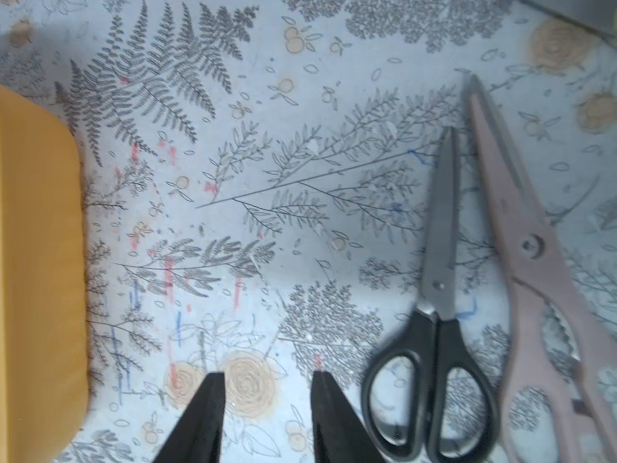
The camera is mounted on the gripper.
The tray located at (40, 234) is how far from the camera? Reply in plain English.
The range from the camera to the tray located at (40, 234) is 5.4 inches.
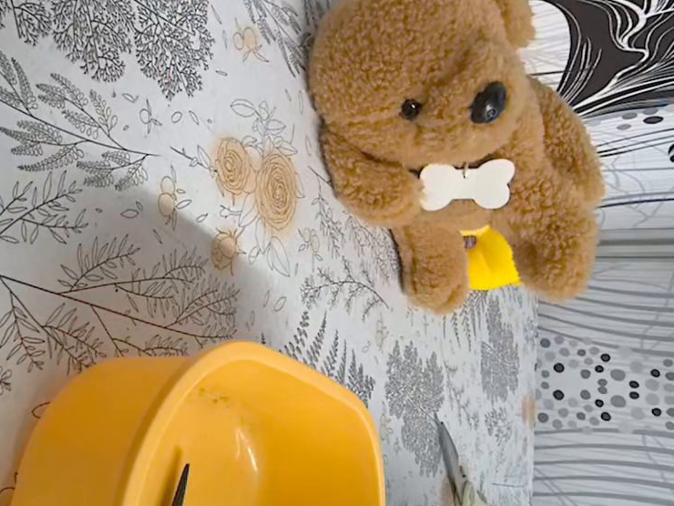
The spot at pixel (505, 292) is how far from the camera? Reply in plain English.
The range from the camera to the spot at pixel (505, 292) is 29.9 inches.
